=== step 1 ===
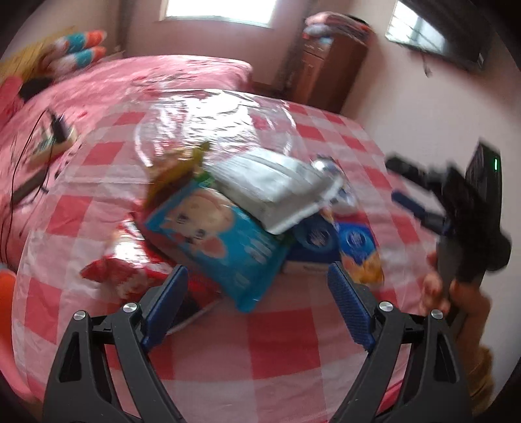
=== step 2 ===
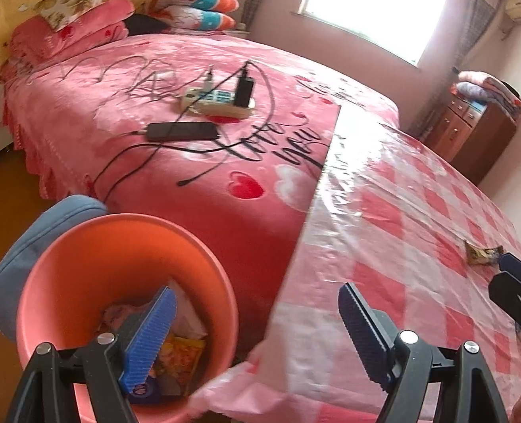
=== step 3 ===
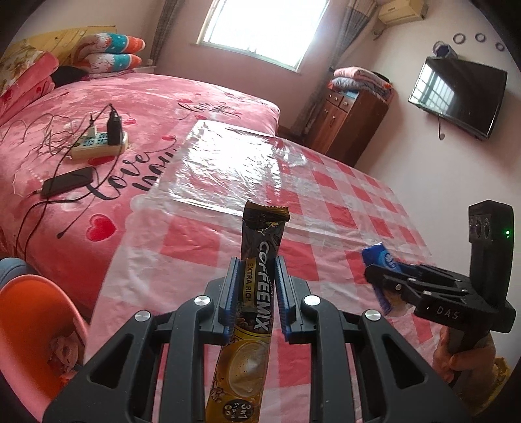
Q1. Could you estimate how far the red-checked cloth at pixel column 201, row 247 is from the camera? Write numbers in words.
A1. nineteen centimetres

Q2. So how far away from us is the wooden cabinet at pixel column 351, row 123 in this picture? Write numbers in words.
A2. one hundred forty-one centimetres

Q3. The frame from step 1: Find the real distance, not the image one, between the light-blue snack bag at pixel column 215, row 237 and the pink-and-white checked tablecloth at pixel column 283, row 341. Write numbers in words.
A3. ten centimetres

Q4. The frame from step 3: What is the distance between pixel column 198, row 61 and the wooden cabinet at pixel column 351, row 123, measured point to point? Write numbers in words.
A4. two hundred eleven centimetres

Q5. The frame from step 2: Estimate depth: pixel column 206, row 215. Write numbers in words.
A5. thirty-one centimetres

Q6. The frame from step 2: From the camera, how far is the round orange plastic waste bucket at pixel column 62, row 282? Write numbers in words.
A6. nineteen centimetres

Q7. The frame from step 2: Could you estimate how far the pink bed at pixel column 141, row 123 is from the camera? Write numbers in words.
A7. forty-two centimetres

